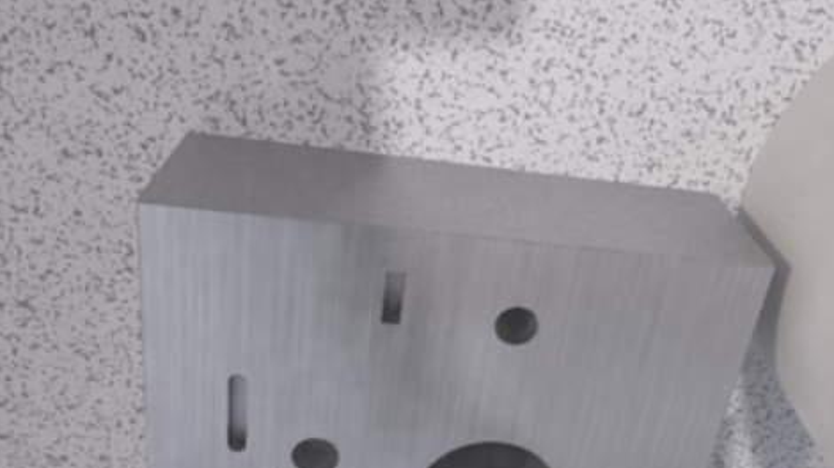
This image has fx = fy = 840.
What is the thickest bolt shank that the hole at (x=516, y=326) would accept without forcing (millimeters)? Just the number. 10
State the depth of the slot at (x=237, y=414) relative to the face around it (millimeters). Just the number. 4
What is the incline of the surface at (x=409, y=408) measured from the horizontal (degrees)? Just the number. 0
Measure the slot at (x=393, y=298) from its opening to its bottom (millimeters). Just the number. 6
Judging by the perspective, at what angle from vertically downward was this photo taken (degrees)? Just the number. 25
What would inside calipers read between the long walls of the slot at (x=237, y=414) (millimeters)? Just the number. 4
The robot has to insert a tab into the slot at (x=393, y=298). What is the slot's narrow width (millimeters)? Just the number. 4
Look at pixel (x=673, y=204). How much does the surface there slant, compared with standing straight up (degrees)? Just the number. 0
